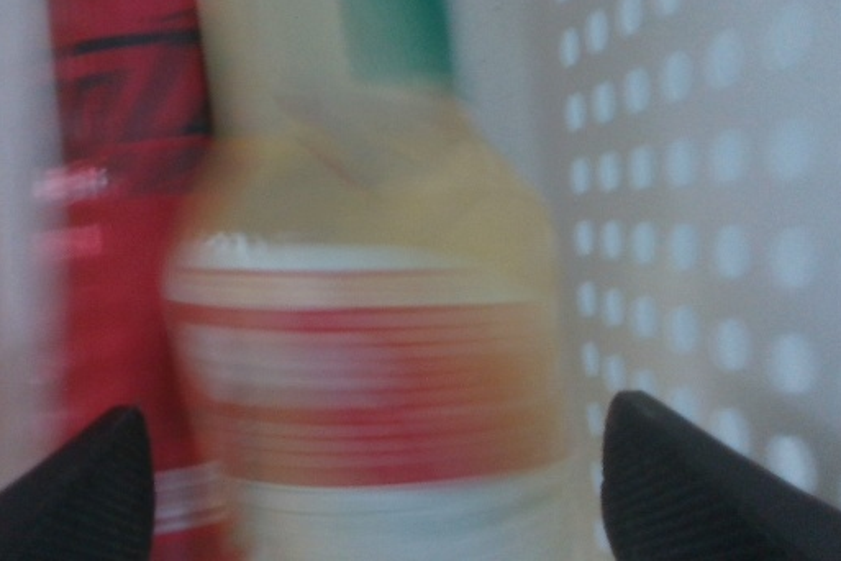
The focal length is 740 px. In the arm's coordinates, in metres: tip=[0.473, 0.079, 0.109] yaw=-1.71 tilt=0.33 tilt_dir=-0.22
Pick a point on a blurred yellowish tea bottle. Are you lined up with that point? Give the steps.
Blurred yellowish tea bottle: pixel (368, 348)
Where the gripper would land: (369, 383)
Gap right in the image: about 0.001 m
Gap up in the image: about 0.008 m
Image right, in the arm's axes = (cos(yaw), sin(yaw)) = (cos(-1.71), sin(-1.71)) = (-0.139, -0.990)
Image up, in the arm's axes = (-sin(yaw), cos(yaw)) = (0.990, -0.139)
Move = gap right * image right + gap up * image up = 0.001 * (-0.139, -0.990) + 0.008 * (0.990, -0.139) = (0.008, -0.002) m
New position = tip + move = (0.473, 0.079) + (0.008, -0.002) = (0.481, 0.077) m
Length of the move = sqrt(0.008^2 + (-0.002)^2) = 0.008 m
Lined up (within 0.02 m)? 0.008 < 0.02, so yes
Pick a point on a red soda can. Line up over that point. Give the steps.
Red soda can: pixel (115, 200)
Where the gripper would land: (369, 383)
Gap right in the image: about -0.052 m
Gap up in the image: about 0.043 m
Image right, in the arm's axes = (cos(yaw), sin(yaw)) = (cos(-1.71), sin(-1.71)) = (-0.139, -0.990)
Image up, in the arm's axes = (-sin(yaw), cos(yaw)) = (0.990, -0.139)
Move = gap right * image right + gap up * image up = -0.052 * (-0.139, -0.990) + 0.043 * (0.990, -0.139) = (0.050, 0.046) m
New position = tip + move = (0.473, 0.079) + (0.050, 0.046) = (0.523, 0.125) m
Length of the move = sqrt(0.050^2 + 0.046^2) = 0.068 m
Already lined up (within 0.02 m)? 0.068 >= 0.02, so no
